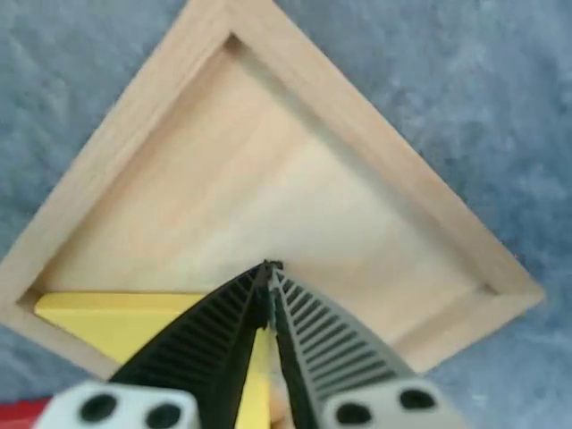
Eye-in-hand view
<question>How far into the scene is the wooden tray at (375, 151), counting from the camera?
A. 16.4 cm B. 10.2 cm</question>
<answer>B. 10.2 cm</answer>
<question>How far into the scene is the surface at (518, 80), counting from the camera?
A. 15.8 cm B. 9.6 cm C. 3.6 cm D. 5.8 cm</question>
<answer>B. 9.6 cm</answer>
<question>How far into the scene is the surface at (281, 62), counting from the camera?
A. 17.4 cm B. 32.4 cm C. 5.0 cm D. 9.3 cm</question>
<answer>D. 9.3 cm</answer>
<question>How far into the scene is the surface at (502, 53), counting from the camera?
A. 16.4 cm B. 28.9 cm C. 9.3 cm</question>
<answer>C. 9.3 cm</answer>
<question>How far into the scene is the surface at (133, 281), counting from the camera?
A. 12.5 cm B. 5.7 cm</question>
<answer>A. 12.5 cm</answer>
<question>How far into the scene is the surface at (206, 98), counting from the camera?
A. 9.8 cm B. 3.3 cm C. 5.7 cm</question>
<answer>A. 9.8 cm</answer>
